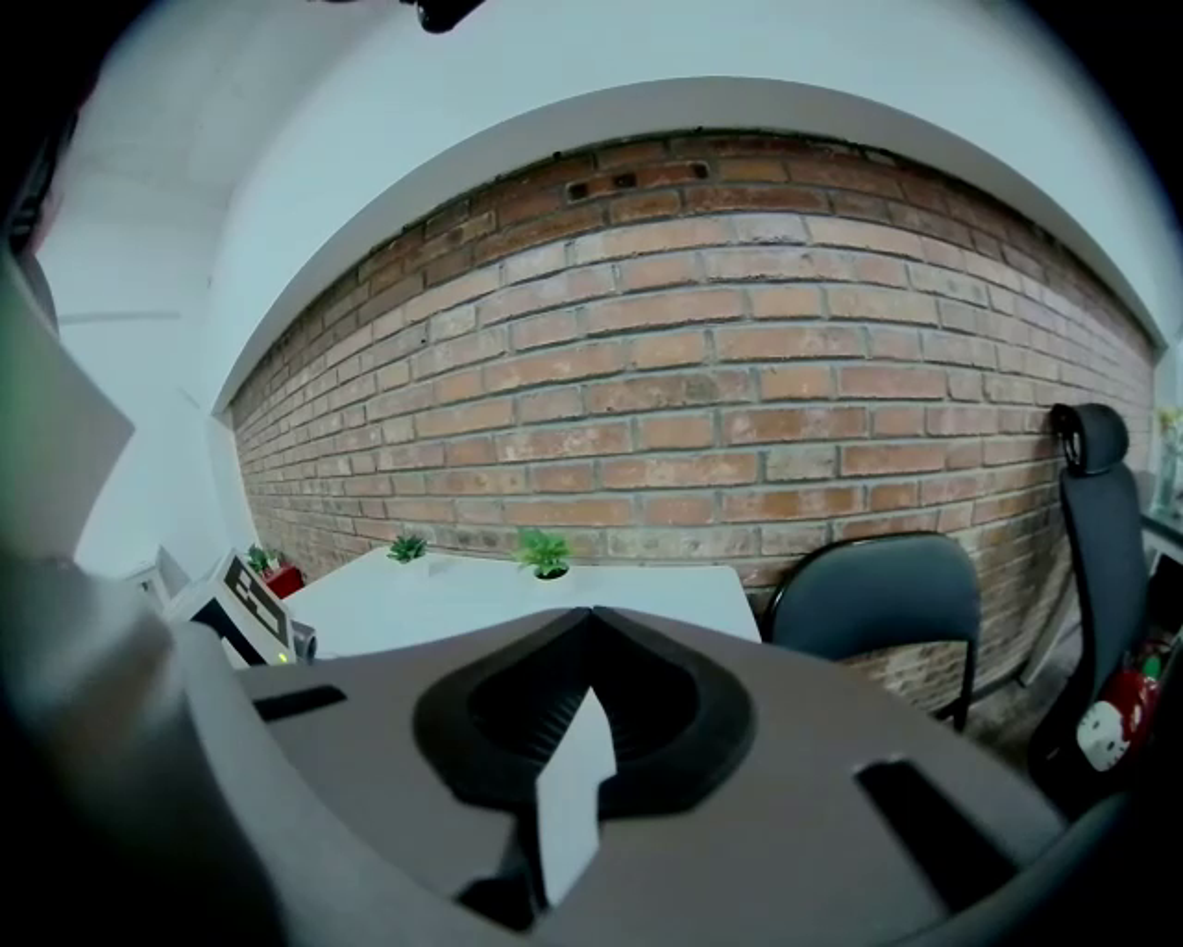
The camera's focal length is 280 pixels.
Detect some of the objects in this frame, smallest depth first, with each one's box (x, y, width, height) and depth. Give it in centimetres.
1. small green potted plant: [516, 529, 55, 54], 36.4 cm
2. small green potted plant: [388, 533, 39, 39], 42.4 cm

